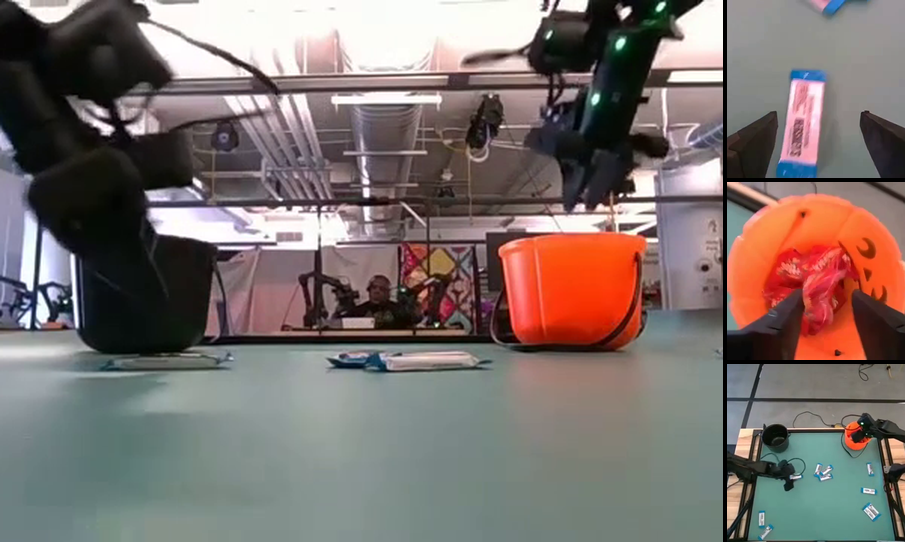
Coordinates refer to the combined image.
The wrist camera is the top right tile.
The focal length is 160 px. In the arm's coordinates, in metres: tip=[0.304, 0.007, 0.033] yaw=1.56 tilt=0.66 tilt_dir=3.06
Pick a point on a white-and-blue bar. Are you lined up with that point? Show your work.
White-and-blue bar: pixel (802, 121)
Where the gripper would land, going straight down: (814, 123)
Offset right in the picture ≈ -0.010 m
Offset up in the picture ≈ 0.002 m
Picture right, in the arm's axes = (cos(yaw), sin(yaw)) = (cos(1.56), sin(1.56)) = (0.011, 1.000)
Picture up, in the arm's axes = (-sin(yaw), cos(yaw)) = (-1.000, 0.011)
Move = offset right × picture right + offset up × picture up = -0.010 × (0.011, 1.000) + 0.002 × (-1.000, 0.011) = (-0.002, -0.010) m
Target = tip + move = (0.304, 0.007) + (-0.002, -0.010) = (0.302, -0.003) m
Distance to move = √((-0.002)² + (-0.010)²) = 0.010 m
Lined up (within 0.02 m)? 0.010 < 0.02, so yes
